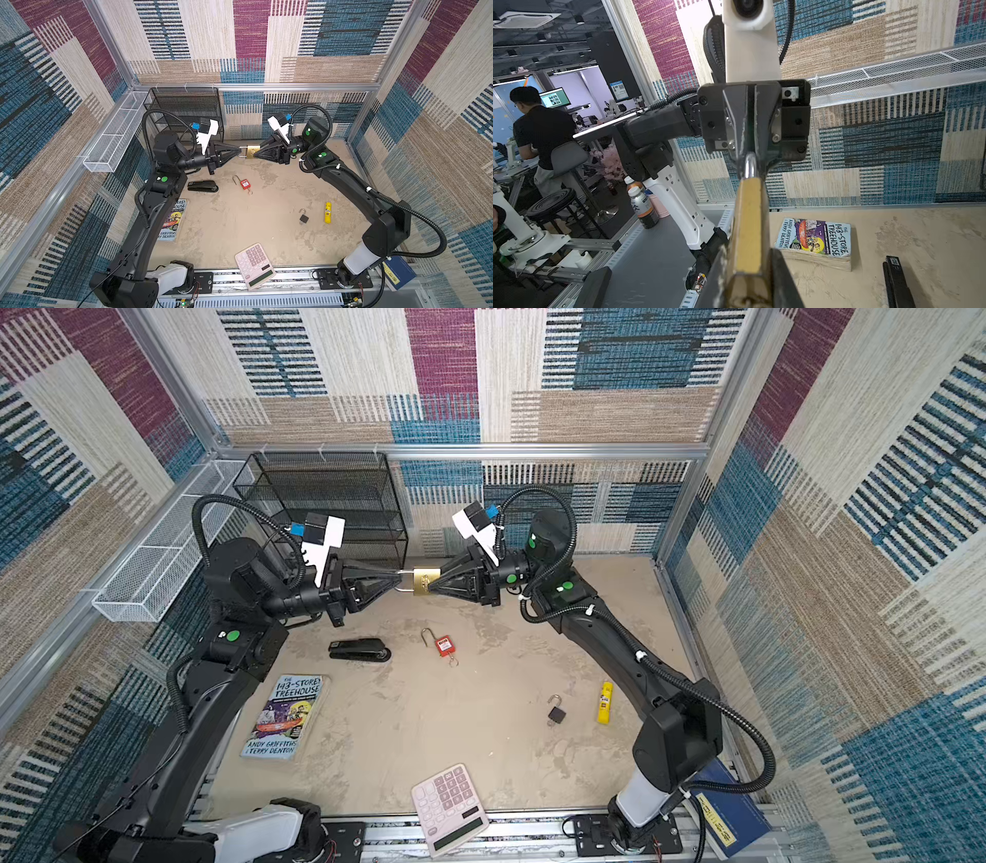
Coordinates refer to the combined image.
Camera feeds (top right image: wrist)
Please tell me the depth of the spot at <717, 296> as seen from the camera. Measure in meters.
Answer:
0.07
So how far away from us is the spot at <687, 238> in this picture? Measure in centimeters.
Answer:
50
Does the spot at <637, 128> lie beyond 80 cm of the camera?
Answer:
no
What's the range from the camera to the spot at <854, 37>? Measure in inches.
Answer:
20
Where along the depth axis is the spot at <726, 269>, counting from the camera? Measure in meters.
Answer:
0.08
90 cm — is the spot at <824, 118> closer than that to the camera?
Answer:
yes
